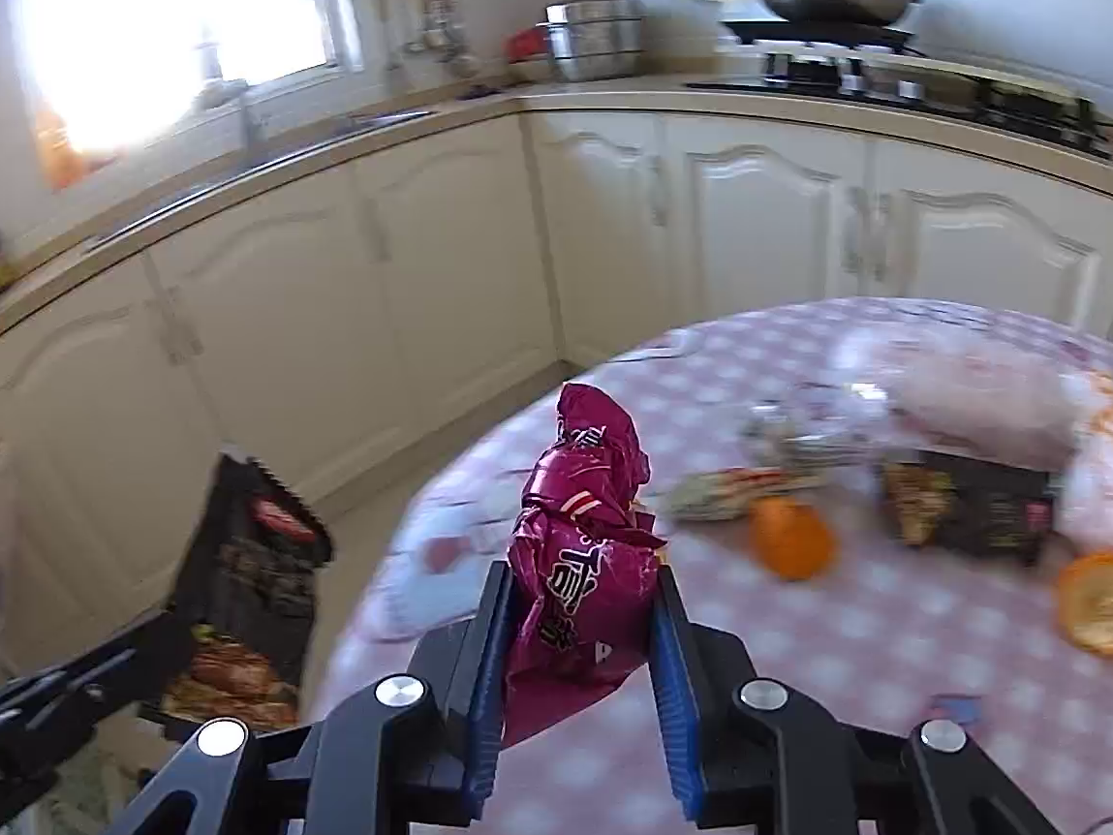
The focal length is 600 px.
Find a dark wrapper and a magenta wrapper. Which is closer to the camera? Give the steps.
Dark wrapper: pixel (252, 560), depth ≈ 16.6 cm
Magenta wrapper: pixel (580, 551), depth ≈ 11.1 cm
Depths: 11.1 < 16.6
Closer: magenta wrapper
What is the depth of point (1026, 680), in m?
0.152
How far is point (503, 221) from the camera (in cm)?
131.8
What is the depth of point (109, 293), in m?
0.793
